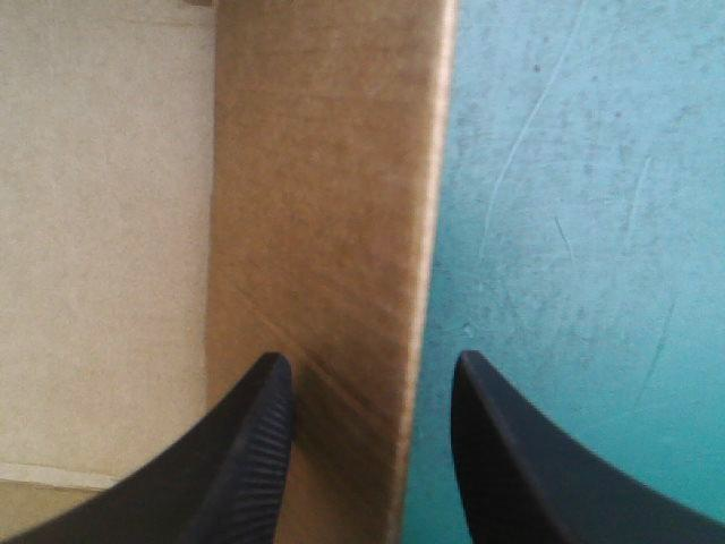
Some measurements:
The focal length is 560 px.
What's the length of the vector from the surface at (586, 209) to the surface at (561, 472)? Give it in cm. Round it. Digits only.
14
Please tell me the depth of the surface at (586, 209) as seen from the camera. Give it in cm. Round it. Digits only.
19
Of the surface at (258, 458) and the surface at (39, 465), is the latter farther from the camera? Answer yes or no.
yes
